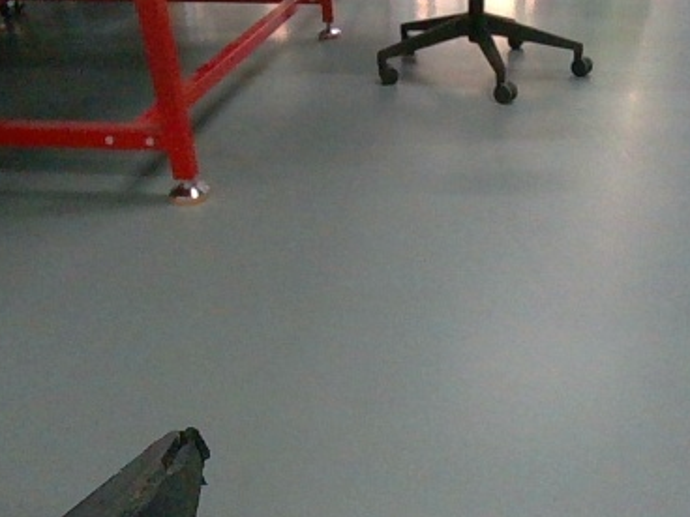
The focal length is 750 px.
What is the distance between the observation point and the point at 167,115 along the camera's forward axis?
148.3 centimetres

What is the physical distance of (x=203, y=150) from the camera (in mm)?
1809

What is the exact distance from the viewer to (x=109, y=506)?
8.6 centimetres

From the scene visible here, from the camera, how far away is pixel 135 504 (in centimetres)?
8.6

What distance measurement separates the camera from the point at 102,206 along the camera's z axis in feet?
5.153

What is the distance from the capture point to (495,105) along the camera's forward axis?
2.017 metres

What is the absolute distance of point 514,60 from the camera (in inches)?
94.79
